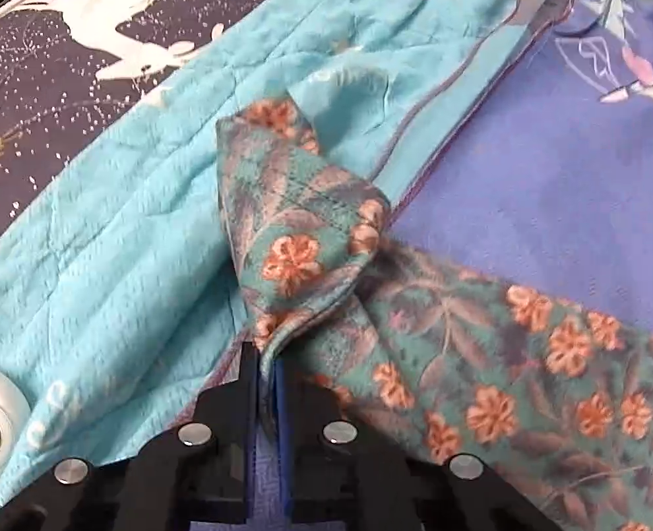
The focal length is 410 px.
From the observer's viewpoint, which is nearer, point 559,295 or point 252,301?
point 252,301

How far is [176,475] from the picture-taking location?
6.0 centimetres

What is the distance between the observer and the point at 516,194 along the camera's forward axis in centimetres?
17.2

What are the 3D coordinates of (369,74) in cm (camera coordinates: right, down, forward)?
(2.6, -10.2, 20.2)

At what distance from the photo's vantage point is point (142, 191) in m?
0.140

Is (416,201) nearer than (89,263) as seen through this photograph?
No

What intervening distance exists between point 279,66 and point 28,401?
0.624 feet

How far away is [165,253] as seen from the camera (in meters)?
0.127

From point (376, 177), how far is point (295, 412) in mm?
115

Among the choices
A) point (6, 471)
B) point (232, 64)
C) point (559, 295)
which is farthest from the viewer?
point (232, 64)

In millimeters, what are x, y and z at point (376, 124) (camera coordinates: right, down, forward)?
(26, -67, 187)

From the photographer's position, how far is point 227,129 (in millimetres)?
129

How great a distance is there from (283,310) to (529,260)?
11.0 centimetres

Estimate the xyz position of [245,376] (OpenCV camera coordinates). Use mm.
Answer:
(-19, 27, 93)

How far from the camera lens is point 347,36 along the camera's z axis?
0.222 metres

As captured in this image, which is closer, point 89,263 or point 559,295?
point 89,263

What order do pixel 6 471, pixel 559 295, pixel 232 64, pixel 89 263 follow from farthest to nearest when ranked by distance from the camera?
1. pixel 232 64
2. pixel 559 295
3. pixel 89 263
4. pixel 6 471

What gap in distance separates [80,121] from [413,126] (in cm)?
17.2

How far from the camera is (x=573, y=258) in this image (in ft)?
0.512

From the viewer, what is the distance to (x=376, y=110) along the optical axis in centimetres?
19.1

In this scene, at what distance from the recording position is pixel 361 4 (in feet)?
0.771

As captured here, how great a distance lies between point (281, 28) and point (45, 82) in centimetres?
15.4

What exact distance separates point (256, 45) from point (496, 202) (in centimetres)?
15.3
